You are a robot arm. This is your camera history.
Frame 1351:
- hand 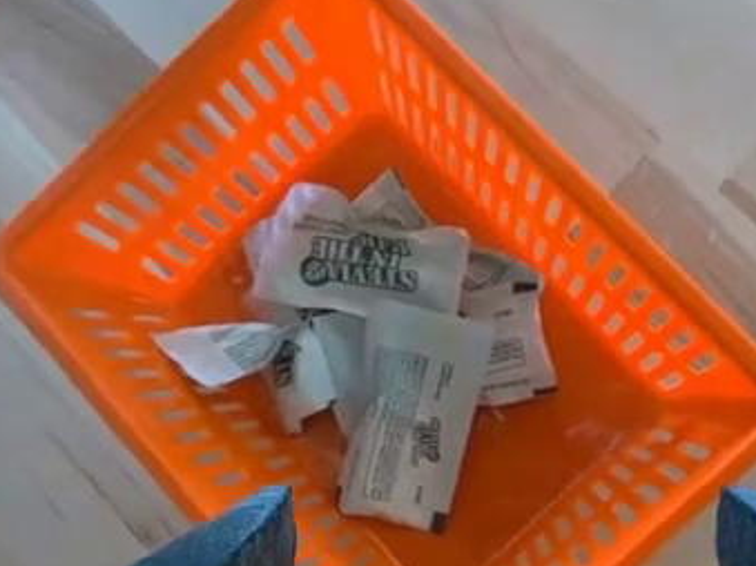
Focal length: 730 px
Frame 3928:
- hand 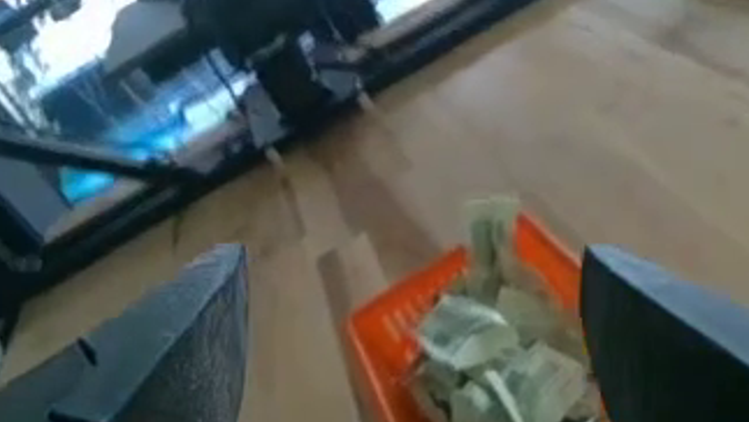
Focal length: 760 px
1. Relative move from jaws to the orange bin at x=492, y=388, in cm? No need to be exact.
right by 5 cm; down by 15 cm; forward by 17 cm
